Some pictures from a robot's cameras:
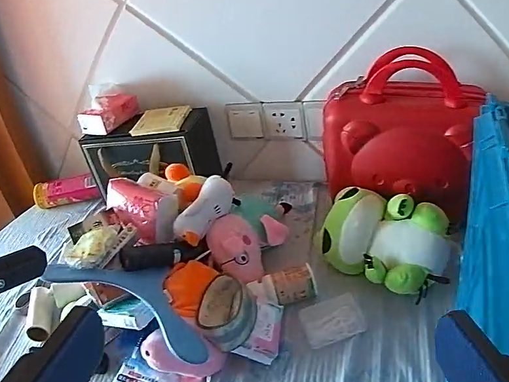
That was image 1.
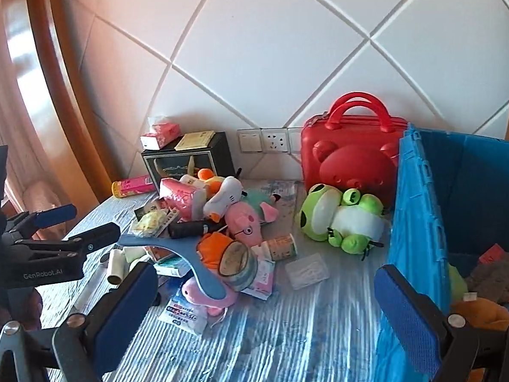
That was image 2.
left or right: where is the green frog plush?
Right.
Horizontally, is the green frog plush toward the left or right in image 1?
Right.
